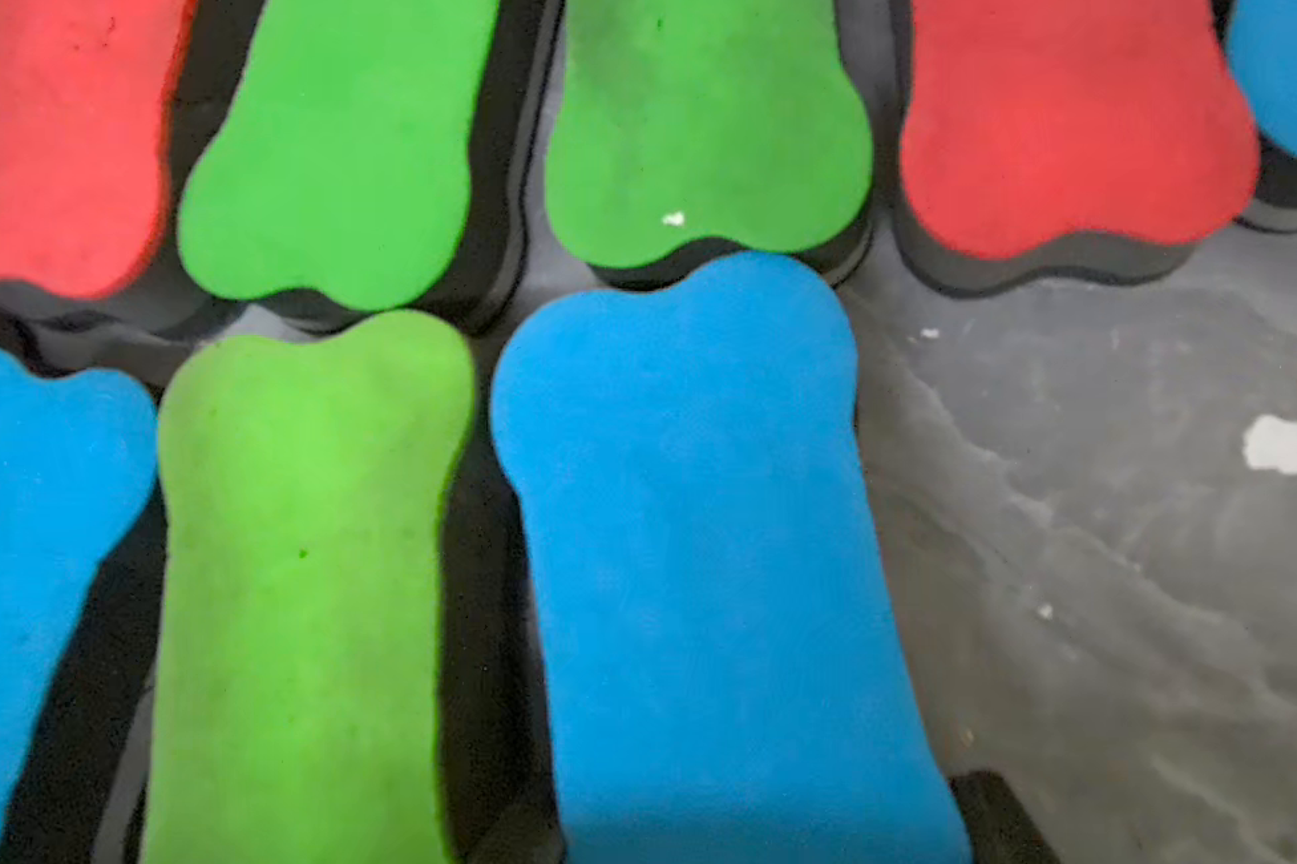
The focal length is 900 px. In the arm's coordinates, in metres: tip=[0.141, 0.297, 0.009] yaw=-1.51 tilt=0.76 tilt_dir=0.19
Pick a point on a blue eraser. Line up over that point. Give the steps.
Blue eraser: at (718, 584)
Going straight down, the gripper lands at: (756, 821)
Offset right in the picture: about -0.002 m
Offset up in the picture: about 0.023 m
Picture right, in the arm's axes = (cos(yaw), sin(yaw)) = (cos(-1.51), sin(-1.51)) = (0.061, -0.998)
Picture up, in the arm's axes = (-sin(yaw), cos(yaw)) = (0.998, 0.061)
Move = offset right * picture right + offset up * picture up = -0.002 * (0.061, -0.998) + 0.023 * (0.998, 0.061) = (0.023, 0.003) m
Goal = tip + move = (0.141, 0.297) + (0.023, 0.003) = (0.164, 0.300) m
Length of the move = sqrt(0.023^2 + 0.003^2) = 0.023 m
Lined up before the move (within 0.02 m)? 0.023 >= 0.02, so no
